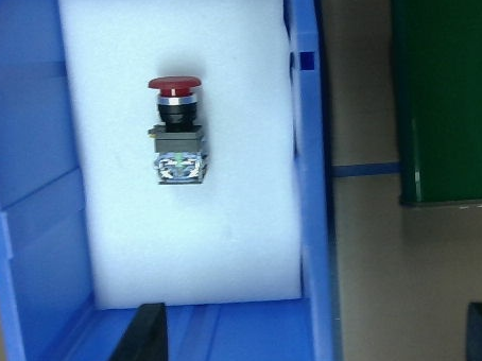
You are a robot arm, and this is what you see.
Question: The red-capped button at x=172, y=86 on the left side of the tool?
Answer: yep

Question: I'd like to know the vertical offset, gripper frame, from my fingers' line to the red-capped button at x=172, y=86. Use centimeters. Round it. Just the number. Positive means down.
Answer: -7

Question: What is the depth gap between the gripper fingertips and the red-capped button at x=172, y=86, along the approach direction only? Use centimeters. Round it. Just the number.
Answer: 21

